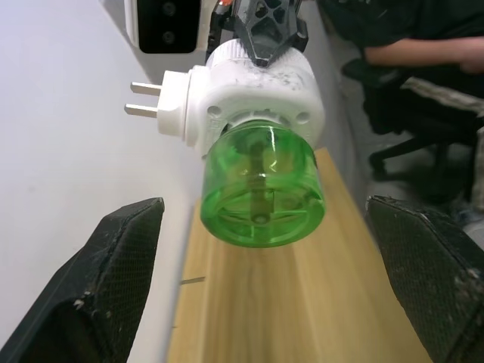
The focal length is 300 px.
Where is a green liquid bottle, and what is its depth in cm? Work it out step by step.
Pixel: (262, 200)
Edges: (204, 183), (319, 183)
Apparent size = 319 - 204 = 115 px
Physical size ≈ 3.8 cm
Depth = focal length × physical size / apparent size = 300 × 3.8 / 115 = 9.9 cm
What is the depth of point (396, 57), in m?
0.83
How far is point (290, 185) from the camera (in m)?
0.09
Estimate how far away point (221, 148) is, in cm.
10.4
